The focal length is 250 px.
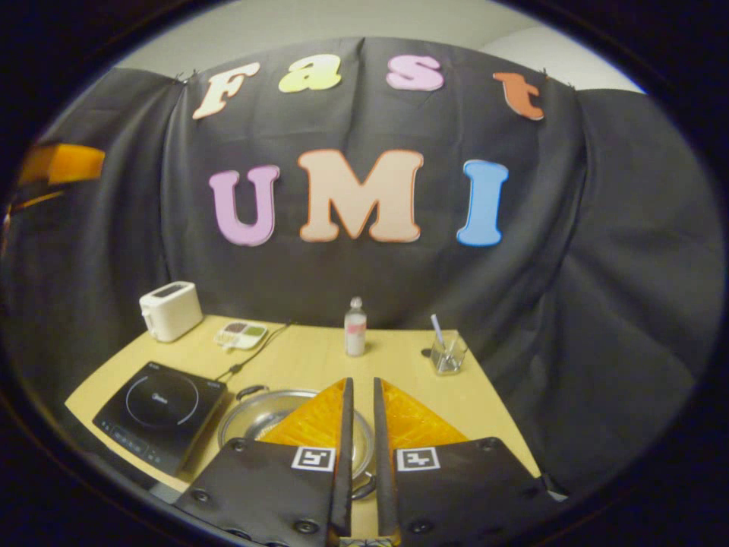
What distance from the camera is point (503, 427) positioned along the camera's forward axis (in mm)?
366

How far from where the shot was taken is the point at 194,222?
710 mm

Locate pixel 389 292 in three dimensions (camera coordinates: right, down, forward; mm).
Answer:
(83, 69, 791)

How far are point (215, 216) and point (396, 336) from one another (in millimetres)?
790

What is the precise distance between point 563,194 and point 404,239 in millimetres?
611

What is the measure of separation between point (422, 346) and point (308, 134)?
835mm

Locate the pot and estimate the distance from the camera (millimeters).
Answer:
[260,415], 362 millimeters

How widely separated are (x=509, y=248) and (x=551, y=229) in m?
0.20

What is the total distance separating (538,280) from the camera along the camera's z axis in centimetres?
73.5

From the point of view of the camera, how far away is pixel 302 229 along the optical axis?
717mm

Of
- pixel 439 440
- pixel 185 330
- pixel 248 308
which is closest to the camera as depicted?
pixel 439 440

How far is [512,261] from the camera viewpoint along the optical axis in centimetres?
71.1

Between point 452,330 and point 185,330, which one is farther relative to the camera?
point 452,330

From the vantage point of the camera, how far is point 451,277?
768 millimetres

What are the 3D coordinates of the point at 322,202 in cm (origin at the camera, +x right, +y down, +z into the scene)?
(-12.3, -23.6, 67.9)

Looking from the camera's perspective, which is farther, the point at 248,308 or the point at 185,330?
the point at 248,308

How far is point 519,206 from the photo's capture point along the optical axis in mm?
656

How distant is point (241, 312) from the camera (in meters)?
0.83
